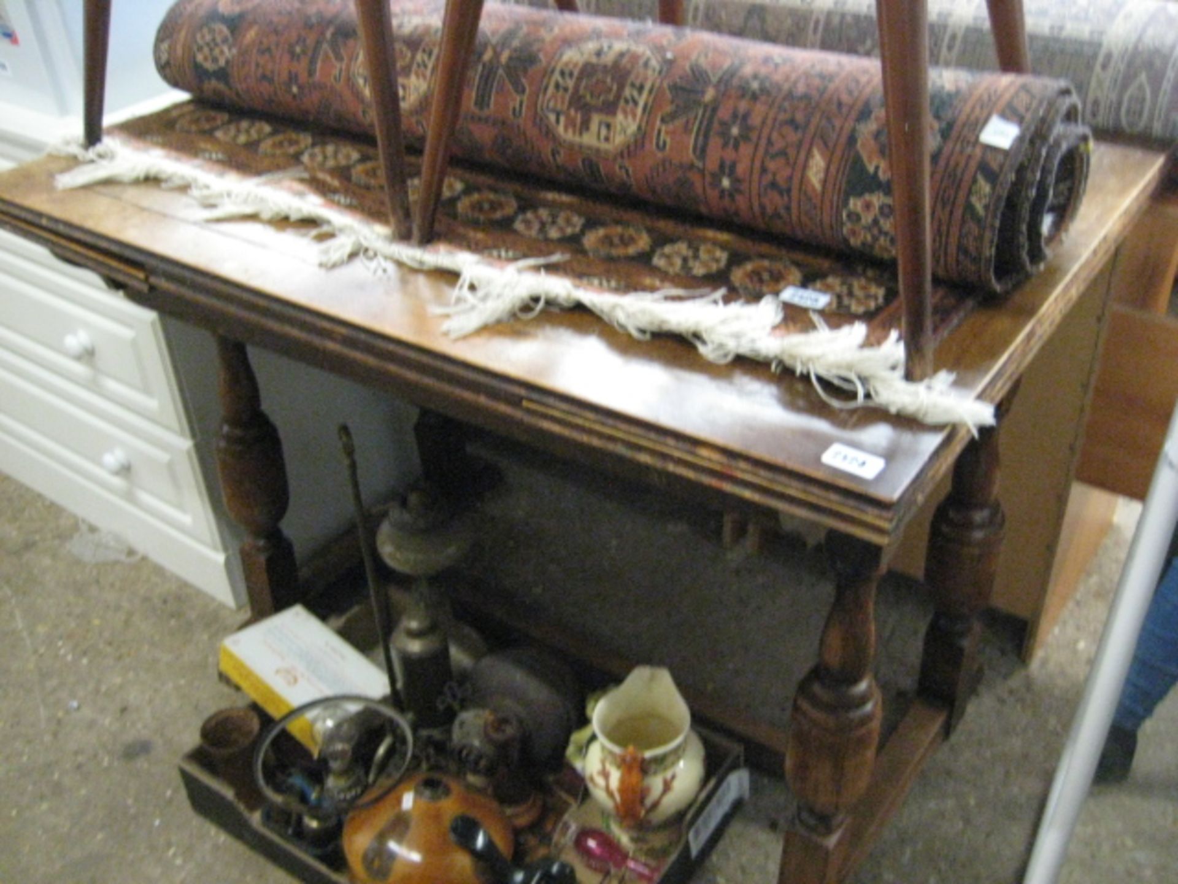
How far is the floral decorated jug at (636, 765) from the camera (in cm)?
109.1
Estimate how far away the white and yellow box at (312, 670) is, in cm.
127.3
